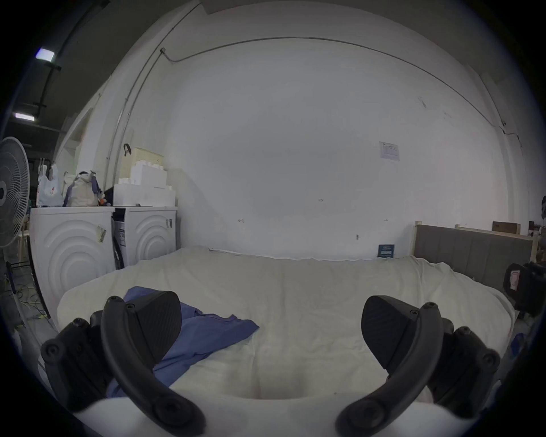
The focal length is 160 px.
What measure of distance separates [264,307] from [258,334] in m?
0.139

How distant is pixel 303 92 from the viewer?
121.9cm

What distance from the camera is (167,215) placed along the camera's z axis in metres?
1.154

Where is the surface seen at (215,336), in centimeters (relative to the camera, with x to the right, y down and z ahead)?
(-14.2, 28.7, 30.9)

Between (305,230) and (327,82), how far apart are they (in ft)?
4.916

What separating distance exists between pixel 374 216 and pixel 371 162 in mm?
471

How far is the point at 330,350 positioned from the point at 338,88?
1.923 meters

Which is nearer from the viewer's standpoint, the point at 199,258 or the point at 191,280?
the point at 191,280

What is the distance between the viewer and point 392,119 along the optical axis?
1125mm

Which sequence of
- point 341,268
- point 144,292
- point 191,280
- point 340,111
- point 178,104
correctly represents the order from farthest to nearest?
1. point 178,104
2. point 340,111
3. point 341,268
4. point 191,280
5. point 144,292

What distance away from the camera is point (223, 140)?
1.326 m

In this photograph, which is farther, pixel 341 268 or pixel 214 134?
pixel 214 134

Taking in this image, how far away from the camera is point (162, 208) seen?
42.73 inches

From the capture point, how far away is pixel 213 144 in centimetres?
134.0

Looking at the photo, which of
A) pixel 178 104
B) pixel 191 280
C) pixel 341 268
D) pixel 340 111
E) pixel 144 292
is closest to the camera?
pixel 144 292

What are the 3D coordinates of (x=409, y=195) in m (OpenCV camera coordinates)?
(1.267, -0.226, 1.144)

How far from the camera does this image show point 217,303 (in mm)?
505

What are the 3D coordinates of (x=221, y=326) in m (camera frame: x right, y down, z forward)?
(-0.133, 0.278, 0.346)

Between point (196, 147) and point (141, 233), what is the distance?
0.955m

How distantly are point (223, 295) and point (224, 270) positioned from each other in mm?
265

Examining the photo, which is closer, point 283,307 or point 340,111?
point 283,307

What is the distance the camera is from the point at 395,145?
1140 millimetres

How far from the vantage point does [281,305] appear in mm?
536
